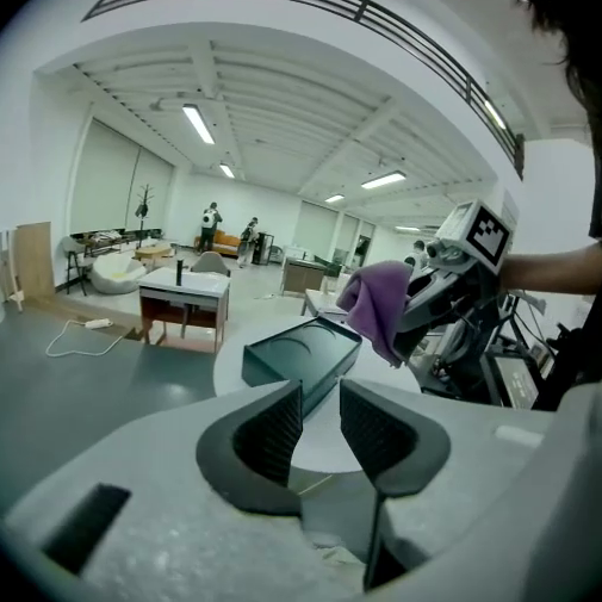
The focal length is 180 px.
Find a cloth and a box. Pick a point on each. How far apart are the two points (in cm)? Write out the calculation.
Cloth: pixel (376, 303), depth ≈ 20.2 cm
Box: pixel (298, 364), depth ≈ 30.3 cm
Offset in the image plane ≈ 15.4 cm
Depth offset = 30.3 − 20.2 = 10.1 cm
Total distance = √(offset in the image plane² + depth offset²) = √(15.4² + 10.1²) = 18.4 cm
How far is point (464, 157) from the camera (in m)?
1.702
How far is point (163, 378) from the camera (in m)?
0.814
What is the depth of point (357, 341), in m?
0.423
